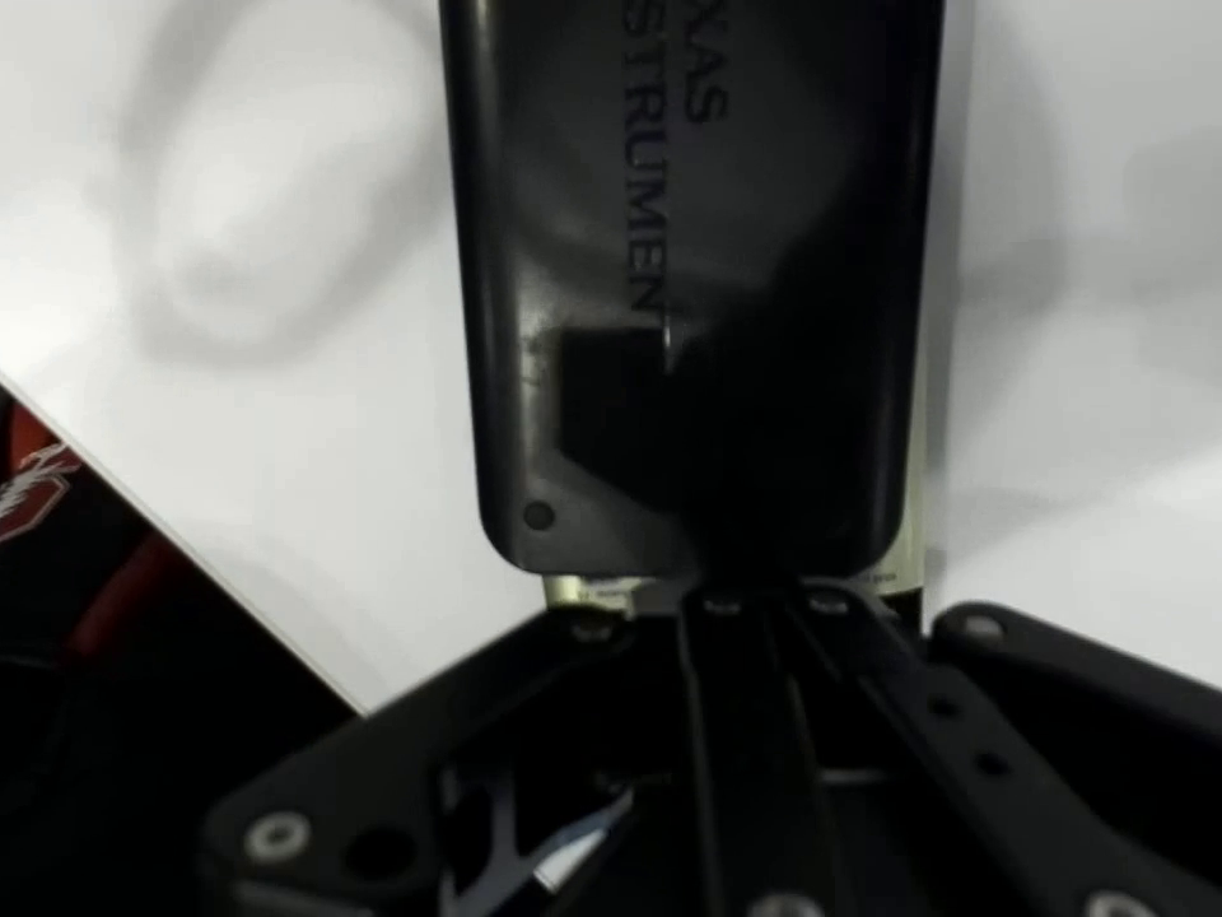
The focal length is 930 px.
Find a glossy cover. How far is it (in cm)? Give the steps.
Location: (689, 131)
Endpoints: (463, 287), (918, 287)
Size in pixels = 918 - 463 = 455 px
Actual size ≈ 6.7 cm
Depth = focal length * actual size / size in pixels = 930 * 6.7 / 455 = 13.7 cm
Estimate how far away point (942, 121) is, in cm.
16.9
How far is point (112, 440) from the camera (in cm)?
21.6
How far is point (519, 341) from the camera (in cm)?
14.1
